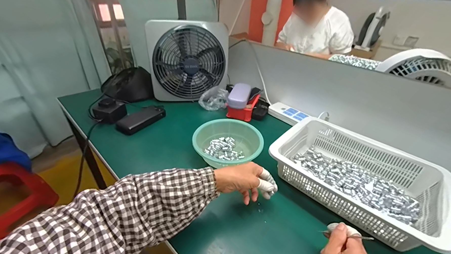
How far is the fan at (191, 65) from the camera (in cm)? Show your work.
Edges: (149, 60), (227, 60)
Physical span: about 30.4 cm
Span in the image = 227 - 149 = 78 px
Focal length: about 200 px
Distance from the camera = focal length * physical span / span in the image = 200 * 30.4 / 78 = 77.9 cm
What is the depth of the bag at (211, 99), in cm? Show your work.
Edges: (199, 98), (226, 98)
Physical span: about 10.7 cm
Span in the image = 226 - 199 = 27 px
Distance from the camera = focal length * physical span / span in the image = 200 * 10.7 / 27 = 79.3 cm
